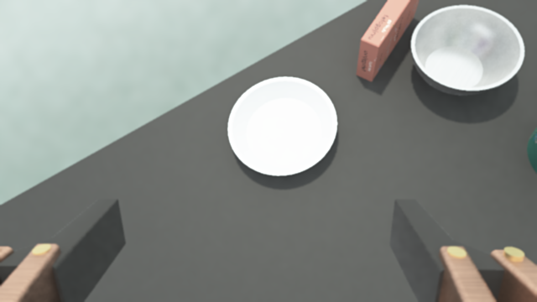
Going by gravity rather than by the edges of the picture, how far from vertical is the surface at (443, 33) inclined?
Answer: 34 deg.
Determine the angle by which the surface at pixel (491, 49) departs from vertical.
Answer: 34 deg.
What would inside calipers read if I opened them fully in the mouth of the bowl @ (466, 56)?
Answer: 84 mm.
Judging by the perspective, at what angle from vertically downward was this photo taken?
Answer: 24 deg.
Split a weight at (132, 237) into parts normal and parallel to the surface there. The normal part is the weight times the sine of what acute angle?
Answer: 90 deg.
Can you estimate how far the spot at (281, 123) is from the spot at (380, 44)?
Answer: 112 mm.
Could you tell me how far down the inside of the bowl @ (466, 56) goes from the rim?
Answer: 32 mm.
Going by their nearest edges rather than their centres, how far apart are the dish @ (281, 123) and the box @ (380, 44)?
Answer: 44 mm.
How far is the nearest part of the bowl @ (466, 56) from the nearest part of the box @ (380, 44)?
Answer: 15 mm.
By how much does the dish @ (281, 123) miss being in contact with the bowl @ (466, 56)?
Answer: 79 mm.
